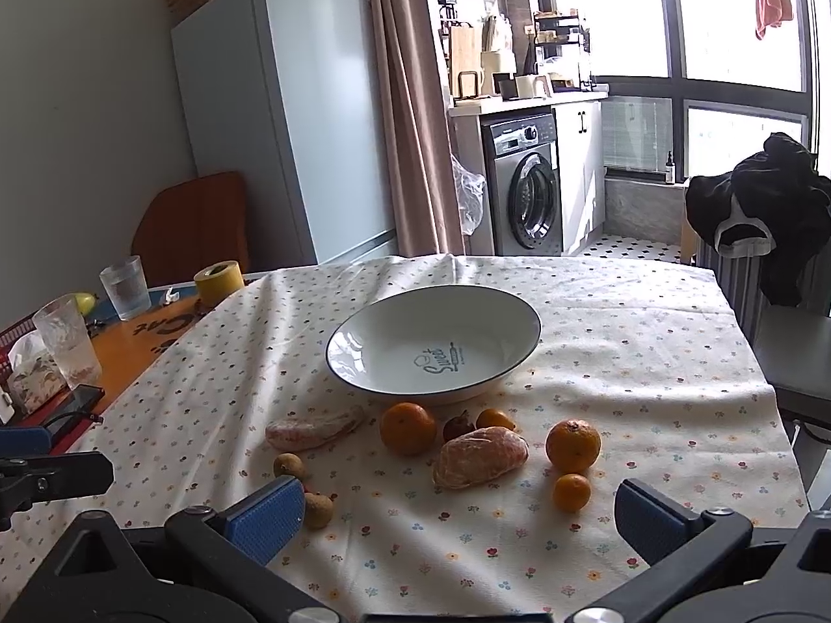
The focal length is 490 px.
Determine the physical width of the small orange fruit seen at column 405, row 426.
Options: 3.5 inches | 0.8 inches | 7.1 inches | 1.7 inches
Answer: 1.7 inches
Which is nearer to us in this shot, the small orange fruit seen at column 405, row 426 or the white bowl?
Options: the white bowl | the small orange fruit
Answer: the small orange fruit
